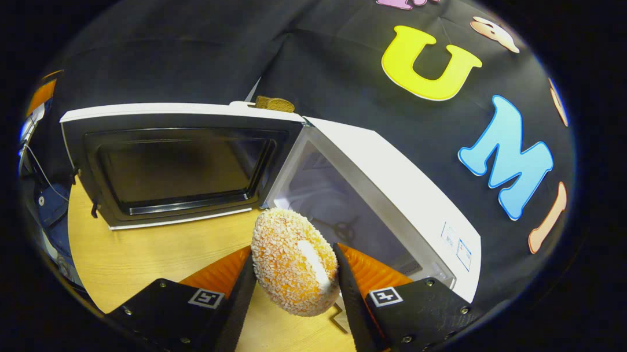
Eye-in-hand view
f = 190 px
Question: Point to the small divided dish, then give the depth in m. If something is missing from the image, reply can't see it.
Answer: can't see it

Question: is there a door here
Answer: yes

